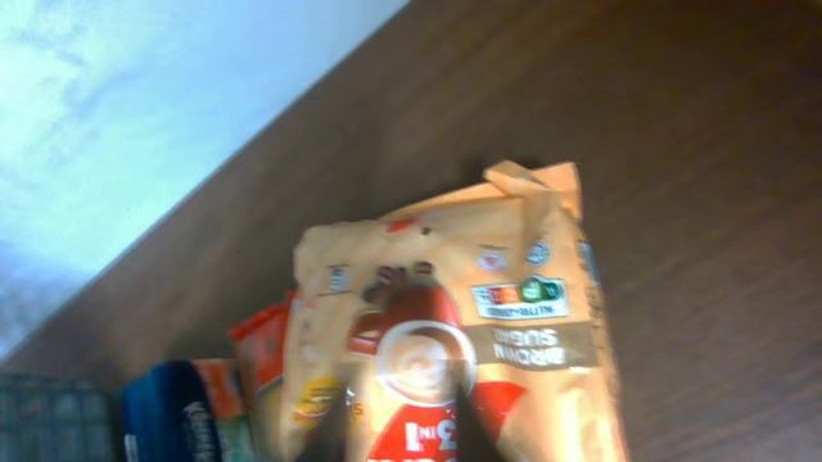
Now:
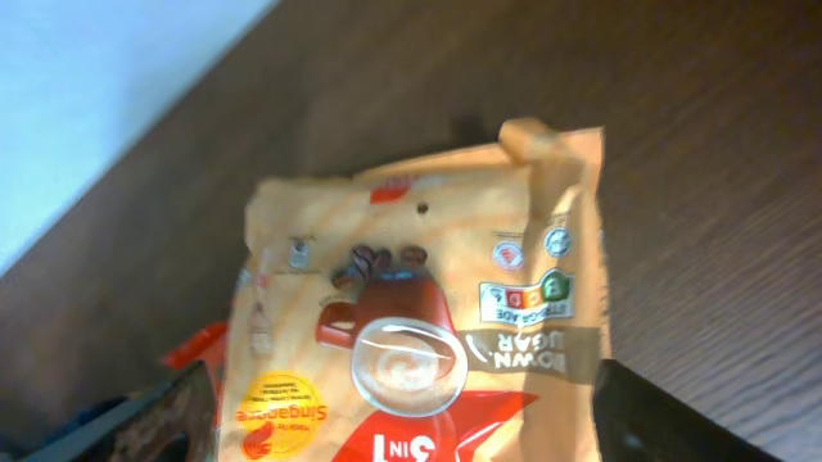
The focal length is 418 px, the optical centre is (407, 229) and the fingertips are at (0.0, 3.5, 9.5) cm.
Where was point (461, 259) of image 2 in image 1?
[464, 271]
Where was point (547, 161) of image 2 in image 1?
[529, 193]
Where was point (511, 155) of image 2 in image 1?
[502, 190]
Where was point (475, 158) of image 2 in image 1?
[473, 194]
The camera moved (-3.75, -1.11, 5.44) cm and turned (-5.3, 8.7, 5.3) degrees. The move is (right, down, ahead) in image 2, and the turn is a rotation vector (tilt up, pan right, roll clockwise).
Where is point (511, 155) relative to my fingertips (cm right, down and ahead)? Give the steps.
Same point in image 1: (502, 190)
Lens distortion: small
Without the rotation = (502, 190) rotated by (5.3, -8.7, -5.3) degrees = (432, 146)
Disparity in x = 432 - 511 = -79 px
Pixels from centre = 432 - 407 = 25 px
Depth = (focal length * move right - pixels from centre * move ahead) / disparity = (418 * (-3.75) - 25 * 5.44) / (-79) = (-1567.5 - 136) / (-79) = -1703.5 / (-79) = 21.6 cm
Right of the camera = (x - centre x) * depth / focal length = (511 - 407) * 21.6 / 418 = 5.4 cm
Down from the camera = (y - centre y) * depth / focal length = (155 - 229) * 21.6 / 418 = -3.8 cm
Offset = (right, down, depth) - fingertips = (5.4, -3.8, 21.6) - (0.0, 3.5, 9.5) = (5.4, -7.3, 12.1) cm
Between the fingers? no
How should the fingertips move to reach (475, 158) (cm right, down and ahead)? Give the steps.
Same point in image 1: (473, 194)
Lens distortion: small
Without the rotation = (473, 194) rotated by (5.3, -8.7, -5.3) degrees = (404, 152)
Disparity in x = 404 - 475 = -71 px
Pixels from centre = 404 - 407 = -3 px
Depth = (focal length * move right - pixels from centre * move ahead) / disparity = (418 * (-3.75) - (-3) * 5.44) / (-71) = (-1567.5 - (-16.32)) / (-71) = -1551.18 / (-71) = 21.8 cm
Right of the camera = (x - centre x) * depth / focal length = (475 - 407) * 21.8 / 418 = 3.5 cm
Down from the camera = (y - centre y) * depth / focal length = (158 - 229) * 21.8 / 418 = -3.7 cm
Offset = (right, down, depth) - fingertips = (3.5, -3.7, 21.8) - (0.0, 3.5, 9.5) = (3.5, -7.2, 12.3) cm
Between the fingers? no
